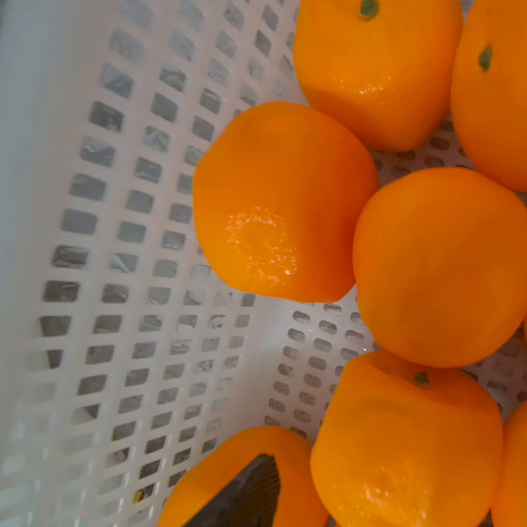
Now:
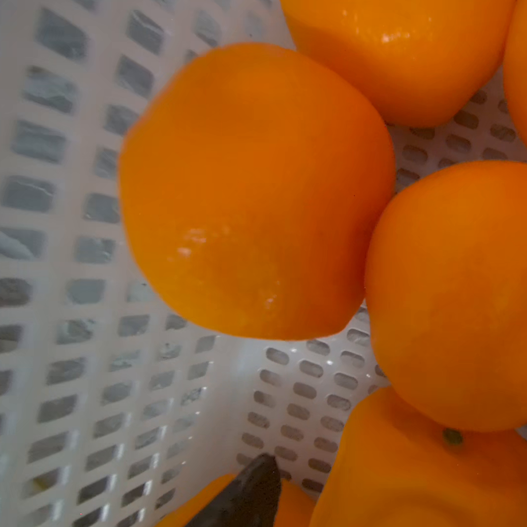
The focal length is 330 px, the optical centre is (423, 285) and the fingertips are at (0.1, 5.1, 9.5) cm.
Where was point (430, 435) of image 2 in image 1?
[404, 376]
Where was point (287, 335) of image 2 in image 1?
[296, 296]
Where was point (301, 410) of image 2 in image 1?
[314, 379]
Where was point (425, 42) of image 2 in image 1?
[388, 92]
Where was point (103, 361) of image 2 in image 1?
[172, 322]
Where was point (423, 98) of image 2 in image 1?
[394, 130]
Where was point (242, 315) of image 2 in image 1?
[264, 278]
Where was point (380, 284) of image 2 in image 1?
[360, 258]
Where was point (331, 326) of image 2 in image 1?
[329, 292]
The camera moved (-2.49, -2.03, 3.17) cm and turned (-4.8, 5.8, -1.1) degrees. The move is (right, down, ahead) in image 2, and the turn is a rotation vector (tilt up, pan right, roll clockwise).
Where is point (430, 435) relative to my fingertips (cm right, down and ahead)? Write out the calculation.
In image 1: (404, 376)
Lens distortion: small
Corrected for the turn = (404, 376) rotated by (4.8, -5.8, 1.1) degrees = (369, 347)
Shift in y = 347 - 435 = -88 px
Pixels from centre = 347 - 285 = 62 px
Depth = (focal length · move down - pixels from centre · move ahead) / shift = (330 · (-2.03) - 62 · 3.17) / (-88) = (-669.9 - 196.54) / (-88) = -866.44 / (-88) = 9.8 cm
Right of the camera ≈ 0.2 cm
Down from the camera ≈ 4.2 cm
Offset = (right, down, depth) - fingertips = (0.2, 4.2, 9.8) - (0.1, 5.1, 9.5) = (0.1, -0.9, 0.3) cm
Between the fingers? maybe
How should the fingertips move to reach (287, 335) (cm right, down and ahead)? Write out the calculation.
In image 1: (296, 296)
Lens distortion: small
Corrected for the turn = (296, 296) rotated by (4.8, -5.8, 1.1) degrees = (256, 265)
Shift in y = 265 - 335 = -70 px
Pixels from centre = 265 - 285 = -20 px
Depth = (focal length · move down - pixels from centre · move ahead) / shift = (330 · (-2.03) - (-20) · 3.17) / (-70) = (-669.9 - (-63.4)) / (-70) = -606.5 / (-70) = 8.7 cm
Right of the camera = (x - centre x) · depth / focal length = (287 - 423) · 8.7 / 330 = -3.6 cm
Down from the camera = (y - centre y) · depth / focal length = (335 - 285) · 8.7 / 330 = 1.3 cm
Offset = (right, down, depth) - fingertips = (-3.6, 1.3, 8.7) - (0.1, 5.1, 9.5) = (-3.7, -3.8, -0.8) cm
Between the fingers? no
